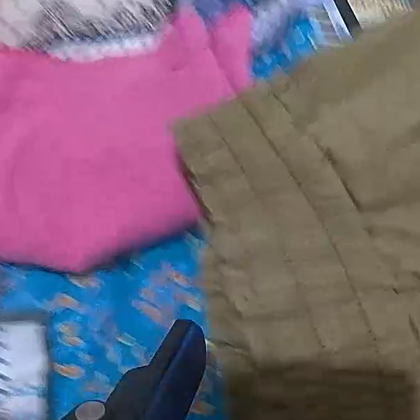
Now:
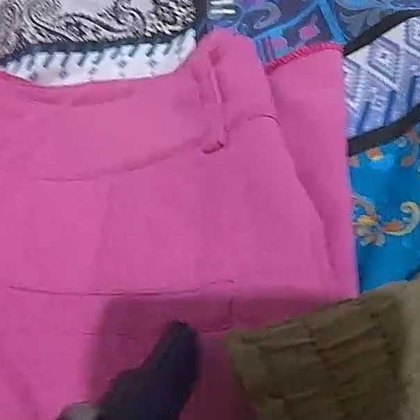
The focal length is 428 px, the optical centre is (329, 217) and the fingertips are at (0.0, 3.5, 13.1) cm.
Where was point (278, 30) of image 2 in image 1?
[219, 11]
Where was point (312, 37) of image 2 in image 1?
[237, 8]
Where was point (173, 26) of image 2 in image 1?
[157, 24]
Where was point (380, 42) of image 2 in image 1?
[272, 1]
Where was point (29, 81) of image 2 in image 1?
[63, 60]
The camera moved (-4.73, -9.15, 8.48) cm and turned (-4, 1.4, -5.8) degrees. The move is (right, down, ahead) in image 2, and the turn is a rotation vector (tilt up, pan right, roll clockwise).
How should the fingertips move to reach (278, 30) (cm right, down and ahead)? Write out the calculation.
In image 1: (219, 11)
Lens distortion: too large to triangulate
Depth by eye: about 18.0 cm
Right of the camera: about -2.3 cm
Down from the camera: about -8.4 cm
From the fingertips = (right, down, depth) - fingertips = (-2.3, -8.4, 18.0) - (0.0, 3.5, 13.1) = (-2.3, -11.9, 4.9) cm
Would closing now pinch that exact spot? no
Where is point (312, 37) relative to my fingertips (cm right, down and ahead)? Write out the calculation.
In image 1: (237, 8)
Lens distortion: too large to triangulate
Depth by eye: about 16.8 cm
Right of the camera: about -0.7 cm
Down from the camera: about -7.5 cm
From the fingertips = (right, down, depth) - fingertips = (-0.7, -7.5, 16.8) - (0.0, 3.5, 13.1) = (-0.7, -11.0, 3.7) cm
Would closing now pinch that exact spot? no
